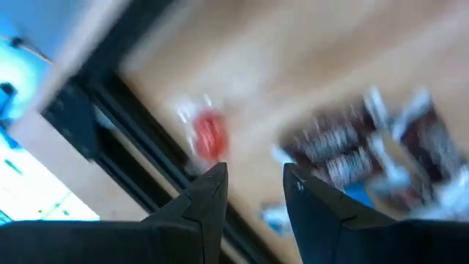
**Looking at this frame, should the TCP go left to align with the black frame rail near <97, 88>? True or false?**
true

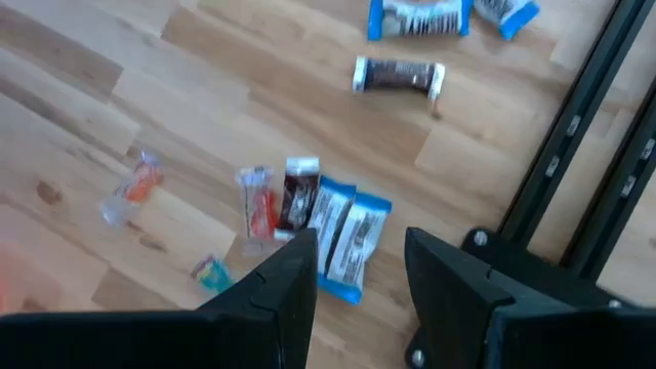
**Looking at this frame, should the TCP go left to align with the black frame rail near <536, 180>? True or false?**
false

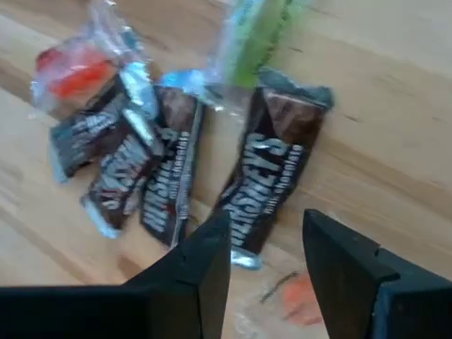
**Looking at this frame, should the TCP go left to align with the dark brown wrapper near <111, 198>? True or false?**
true

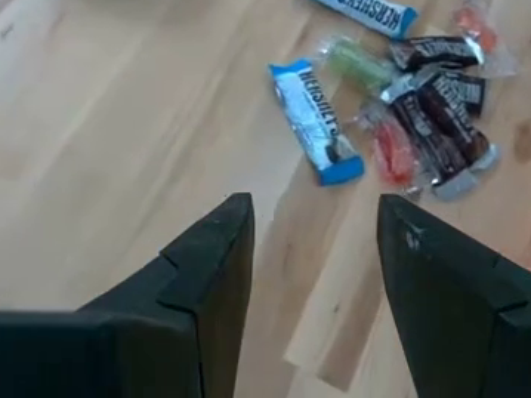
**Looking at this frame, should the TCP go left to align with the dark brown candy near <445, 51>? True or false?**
false

